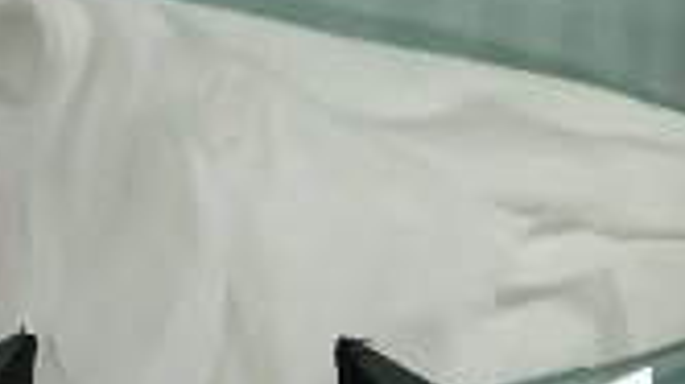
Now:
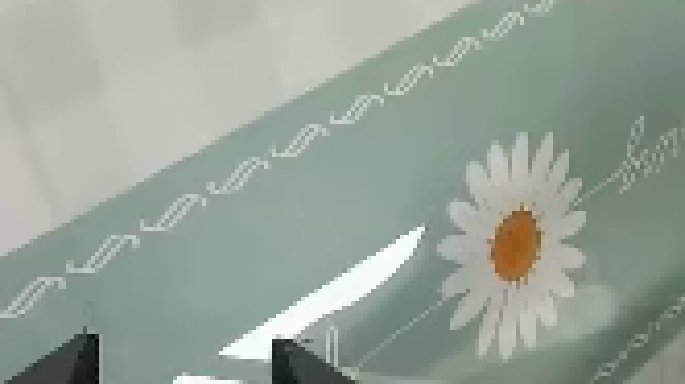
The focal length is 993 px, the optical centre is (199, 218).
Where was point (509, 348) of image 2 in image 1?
out of view
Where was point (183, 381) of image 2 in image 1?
out of view
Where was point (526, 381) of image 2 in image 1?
out of view
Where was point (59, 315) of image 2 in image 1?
out of view
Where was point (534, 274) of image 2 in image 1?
out of view
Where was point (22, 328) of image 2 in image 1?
out of view
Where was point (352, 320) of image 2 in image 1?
out of view
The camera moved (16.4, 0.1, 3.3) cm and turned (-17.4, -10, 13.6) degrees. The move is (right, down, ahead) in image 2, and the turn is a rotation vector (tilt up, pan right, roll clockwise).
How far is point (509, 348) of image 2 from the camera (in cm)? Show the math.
Match in image 1: out of view, so can't triangulate
Depth ≈ 53.2 cm
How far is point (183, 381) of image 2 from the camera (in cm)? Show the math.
Match in image 1: out of view, so can't triangulate
Depth ≈ 41.0 cm
